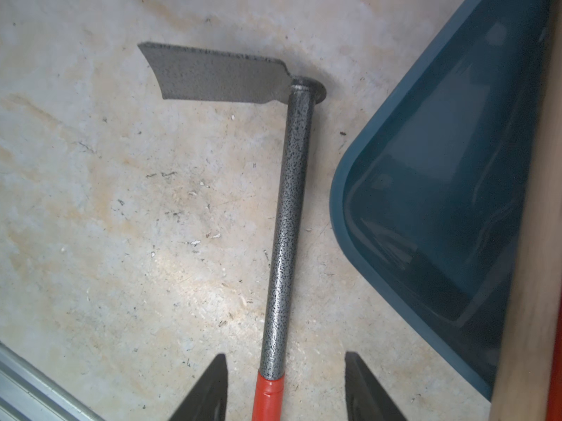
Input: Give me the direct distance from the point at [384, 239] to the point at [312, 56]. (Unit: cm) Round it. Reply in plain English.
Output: The estimated distance from the point at [312, 56] to the point at [384, 239] is 17 cm.
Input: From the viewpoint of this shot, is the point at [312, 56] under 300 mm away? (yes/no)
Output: Yes.
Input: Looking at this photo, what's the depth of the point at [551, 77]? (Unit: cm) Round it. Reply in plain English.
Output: Along the camera's viewing axis, the point at [551, 77] is 16 cm out.
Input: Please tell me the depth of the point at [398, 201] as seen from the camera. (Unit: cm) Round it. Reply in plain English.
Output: From the lens, the point at [398, 201] is about 21 cm away.
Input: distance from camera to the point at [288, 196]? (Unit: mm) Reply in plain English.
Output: Seen from the camera, the point at [288, 196] lies at a depth of 191 mm.
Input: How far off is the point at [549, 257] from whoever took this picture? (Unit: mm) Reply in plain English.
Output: The point at [549, 257] appears at a camera distance of 134 mm.
